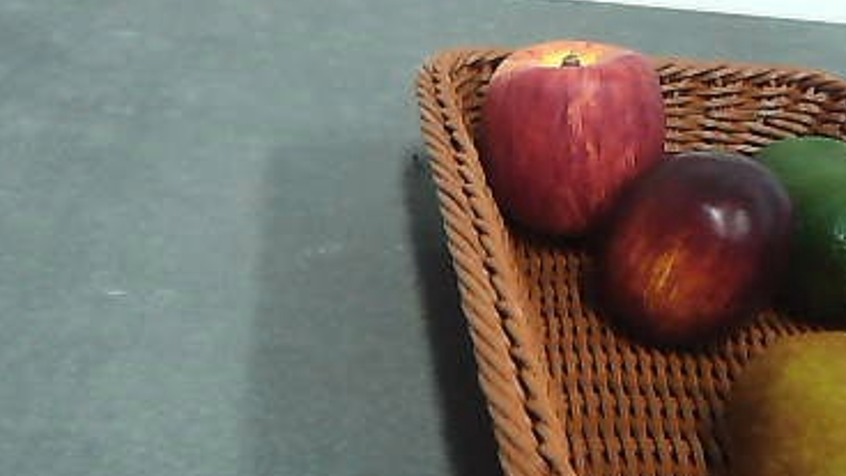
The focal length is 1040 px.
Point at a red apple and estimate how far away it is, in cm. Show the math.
Location: (568, 132)
Endpoints: (572, 42), (572, 238)
Size in pixels = 238 − 42 = 196 px
Actual size ≈ 7.2 cm
Depth = focal length × actual size / size in pixels = 1040 × 7.2 / 196 = 38.2 cm
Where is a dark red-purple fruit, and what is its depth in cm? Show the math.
Location: (695, 240)
Endpoints: (616, 317), (772, 174)
Size in pixels = √((772 − 616)² + (317 − 174)²) = 212 px
Actual size ≈ 6.7 cm
Depth = focal length × actual size / size in pixels = 1040 × 6.7 / 212 = 32.9 cm
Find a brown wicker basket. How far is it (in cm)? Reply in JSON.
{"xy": [568, 472], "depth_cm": 21.5}
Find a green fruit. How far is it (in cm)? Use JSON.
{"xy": [844, 224], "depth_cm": 34.8}
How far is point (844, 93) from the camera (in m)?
0.433
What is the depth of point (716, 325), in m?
0.335
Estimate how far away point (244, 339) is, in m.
0.347
